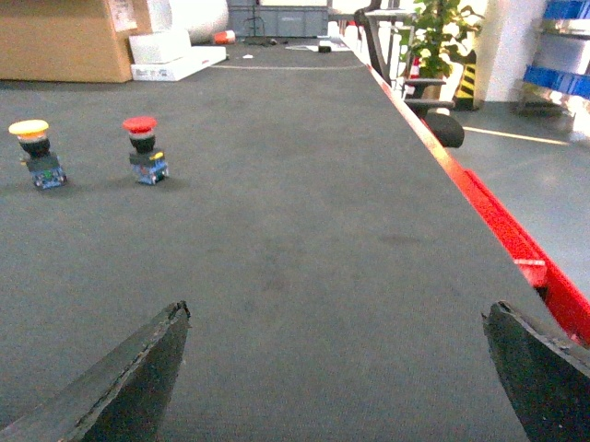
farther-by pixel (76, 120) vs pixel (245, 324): 477 mm
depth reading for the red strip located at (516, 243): 386 mm
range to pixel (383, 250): 366 mm
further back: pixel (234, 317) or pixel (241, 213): pixel (241, 213)
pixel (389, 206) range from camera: 448 mm
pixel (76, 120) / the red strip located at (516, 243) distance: 822 mm
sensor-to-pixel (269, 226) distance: 404 mm
